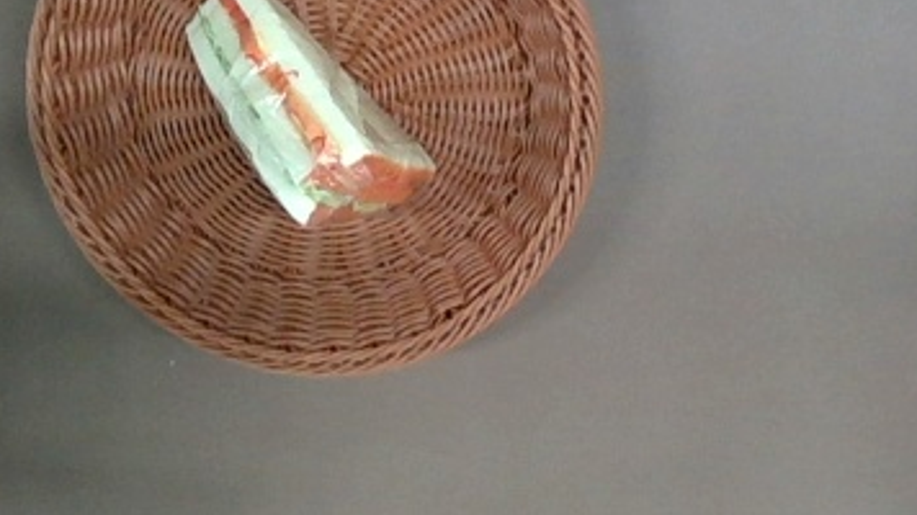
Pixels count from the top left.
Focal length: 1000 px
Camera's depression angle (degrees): 74
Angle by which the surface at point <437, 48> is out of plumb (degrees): 87
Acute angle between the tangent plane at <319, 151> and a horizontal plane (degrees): 23
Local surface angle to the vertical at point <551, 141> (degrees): 37
